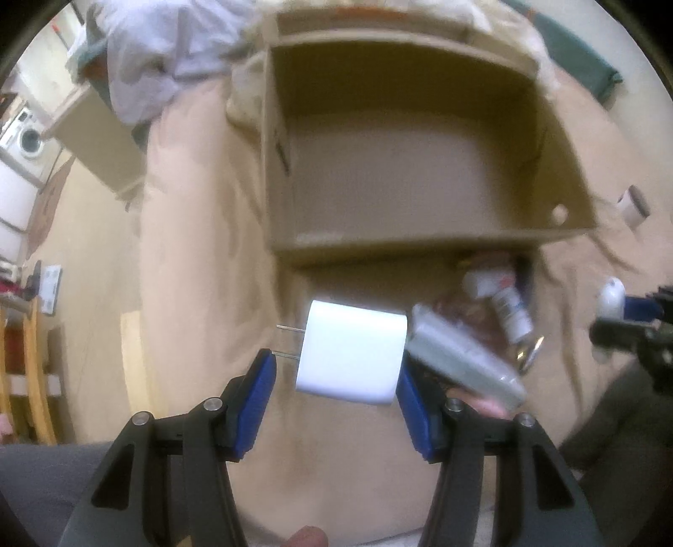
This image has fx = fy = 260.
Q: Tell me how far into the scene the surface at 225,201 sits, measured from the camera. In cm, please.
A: 24.7 centimeters
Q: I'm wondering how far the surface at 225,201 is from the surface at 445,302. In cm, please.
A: 23.9 centimeters
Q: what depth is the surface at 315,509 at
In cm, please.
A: 16.4 centimeters
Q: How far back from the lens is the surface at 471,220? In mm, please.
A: 232 millimeters
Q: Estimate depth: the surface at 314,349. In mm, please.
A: 100 millimeters
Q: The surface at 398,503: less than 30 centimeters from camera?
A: yes
